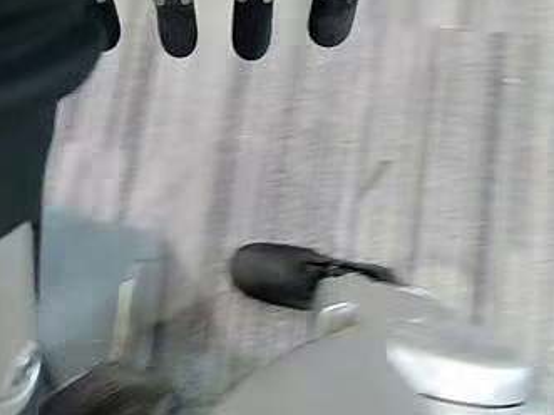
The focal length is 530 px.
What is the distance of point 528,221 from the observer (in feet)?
2.010

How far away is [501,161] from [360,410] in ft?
1.698

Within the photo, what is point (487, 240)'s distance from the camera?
1.998ft

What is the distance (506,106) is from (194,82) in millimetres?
349

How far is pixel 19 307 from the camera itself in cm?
8.1

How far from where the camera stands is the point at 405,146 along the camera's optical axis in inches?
24.30

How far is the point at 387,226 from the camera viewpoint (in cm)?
60.5

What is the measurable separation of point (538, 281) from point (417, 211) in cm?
13.8

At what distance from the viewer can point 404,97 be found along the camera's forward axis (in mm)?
624

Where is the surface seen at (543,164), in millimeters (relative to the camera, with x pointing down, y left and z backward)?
(-48, -283, -620)

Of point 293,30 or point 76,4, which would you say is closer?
point 76,4

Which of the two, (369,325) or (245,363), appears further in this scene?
(245,363)

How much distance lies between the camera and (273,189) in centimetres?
59.5

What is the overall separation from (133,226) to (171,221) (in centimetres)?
4.5

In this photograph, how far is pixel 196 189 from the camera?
59.4 centimetres

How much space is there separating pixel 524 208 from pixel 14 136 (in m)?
0.628

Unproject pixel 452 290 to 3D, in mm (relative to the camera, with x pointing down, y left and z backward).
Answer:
(86, -183, -601)

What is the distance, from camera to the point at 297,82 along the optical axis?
60.9cm

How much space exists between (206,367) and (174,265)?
0.113 metres

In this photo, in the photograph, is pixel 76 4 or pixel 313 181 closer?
pixel 76 4

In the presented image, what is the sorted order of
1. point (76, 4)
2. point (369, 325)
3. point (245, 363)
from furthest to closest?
point (245, 363)
point (369, 325)
point (76, 4)

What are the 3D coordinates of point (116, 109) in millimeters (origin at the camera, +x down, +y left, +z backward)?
(-117, 190, -602)

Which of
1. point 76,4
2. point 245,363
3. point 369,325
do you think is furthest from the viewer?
point 245,363
